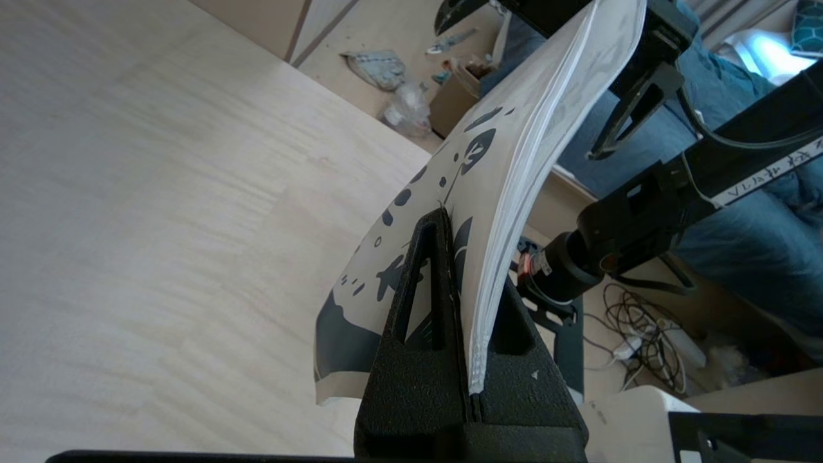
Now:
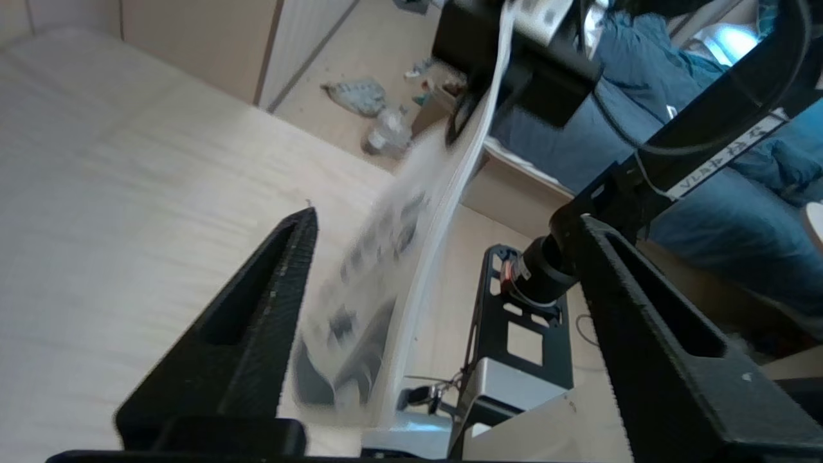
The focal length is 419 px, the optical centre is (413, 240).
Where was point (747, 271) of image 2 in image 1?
[753, 286]
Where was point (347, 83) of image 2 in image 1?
[367, 53]
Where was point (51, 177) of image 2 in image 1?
[60, 115]
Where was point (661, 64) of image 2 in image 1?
[693, 65]
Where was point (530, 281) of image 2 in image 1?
[550, 277]
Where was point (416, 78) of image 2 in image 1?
[437, 55]
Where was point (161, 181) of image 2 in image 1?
[182, 133]
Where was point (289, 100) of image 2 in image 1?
[306, 65]
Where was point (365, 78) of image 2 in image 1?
[386, 51]
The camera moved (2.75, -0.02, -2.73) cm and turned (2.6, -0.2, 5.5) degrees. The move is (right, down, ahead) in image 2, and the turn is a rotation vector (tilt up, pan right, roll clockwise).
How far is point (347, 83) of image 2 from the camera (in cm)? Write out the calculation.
In image 1: (367, 53)
Lens distortion: small
Without the rotation = (367, 53) rotated by (-2.6, 0.2, -5.5) degrees = (353, 80)
Disparity in x = 353 - 347 = 6 px, too small to triangulate
Depth by eye ≈ 180.8 cm
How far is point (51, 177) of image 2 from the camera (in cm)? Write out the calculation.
In image 1: (60, 115)
Lens distortion: small
Without the rotation = (60, 115) rotated by (-2.6, 0.2, -5.5) degrees = (57, 169)
Disparity in y = 169 - 177 = -8 px, too small to triangulate
Depth by eye ≈ 27.6 cm
